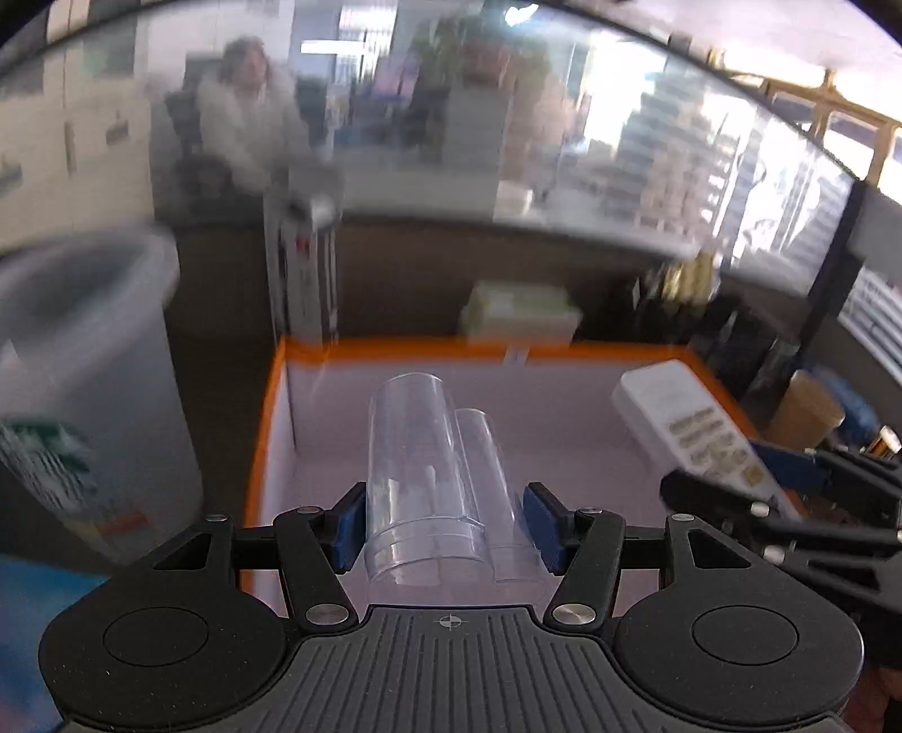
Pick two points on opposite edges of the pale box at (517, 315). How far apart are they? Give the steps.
Real span ≈ 11.3 cm
Edges: (461, 312), (581, 319)
Span in the image = √((581 − 461)² + (319 − 312)²) = 120 px
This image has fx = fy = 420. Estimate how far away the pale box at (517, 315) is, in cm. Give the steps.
Depth = focal length × real span / span in the image = 420 × 11.3 / 120 = 39.5 cm
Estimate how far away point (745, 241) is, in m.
0.39
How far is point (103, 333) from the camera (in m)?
0.12
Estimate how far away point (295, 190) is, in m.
0.28
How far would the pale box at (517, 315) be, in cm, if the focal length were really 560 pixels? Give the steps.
Depth = focal length × real span / span in the image = 560 × 11.3 / 120 = 52.7 cm
